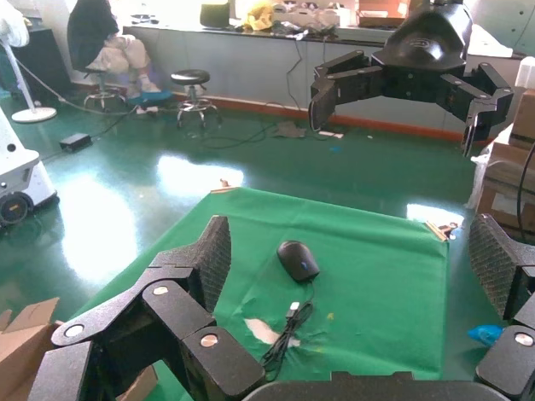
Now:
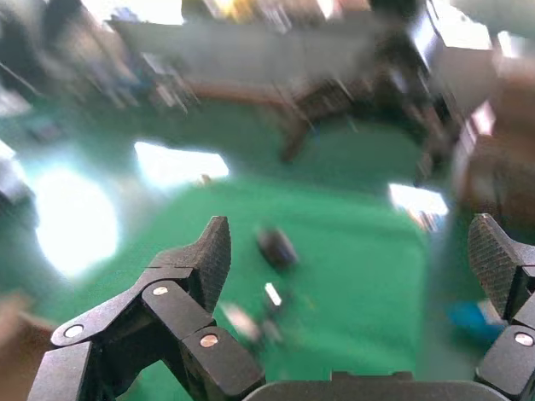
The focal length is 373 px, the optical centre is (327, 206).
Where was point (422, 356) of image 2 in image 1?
out of view
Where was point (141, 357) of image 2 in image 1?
on the gripper
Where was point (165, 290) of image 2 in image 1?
on the gripper
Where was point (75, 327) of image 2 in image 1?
on the gripper
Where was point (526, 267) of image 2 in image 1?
on the gripper
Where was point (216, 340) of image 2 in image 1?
on the gripper
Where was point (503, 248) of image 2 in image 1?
on the gripper
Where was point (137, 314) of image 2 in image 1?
on the gripper
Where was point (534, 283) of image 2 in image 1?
on the gripper
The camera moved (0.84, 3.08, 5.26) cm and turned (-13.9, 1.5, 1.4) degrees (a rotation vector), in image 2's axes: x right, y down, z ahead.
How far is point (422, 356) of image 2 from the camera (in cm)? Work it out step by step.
Match in image 1: out of view, so can't triangulate
Depth by eye ≈ 44.9 cm
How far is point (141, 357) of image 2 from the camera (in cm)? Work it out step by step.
Match in image 1: it moves with the camera, so can't triangulate
Depth by eye ≈ 10.2 cm
